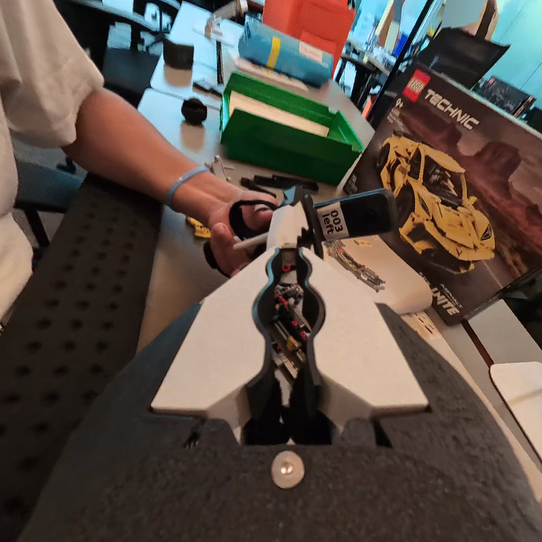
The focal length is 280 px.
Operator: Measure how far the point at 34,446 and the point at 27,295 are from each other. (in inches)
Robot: That's roughly 5.2 in.
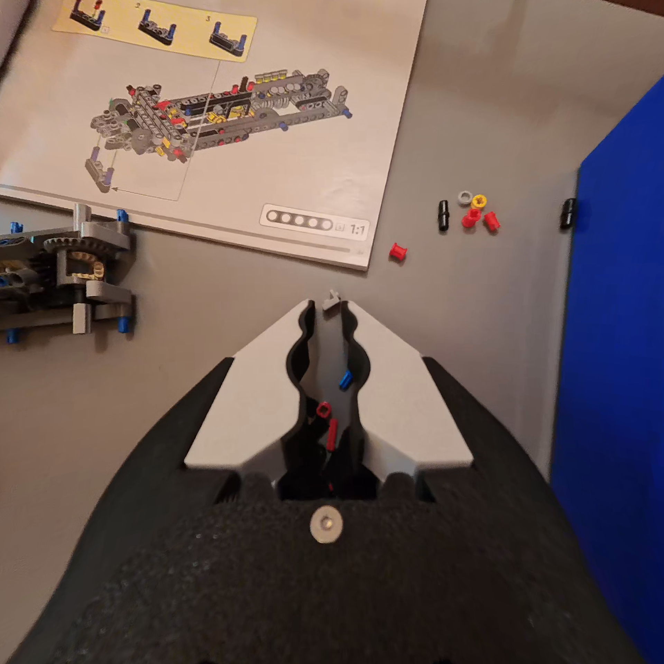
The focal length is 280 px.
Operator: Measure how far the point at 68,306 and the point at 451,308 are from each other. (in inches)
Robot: That's roughly 8.3 in.
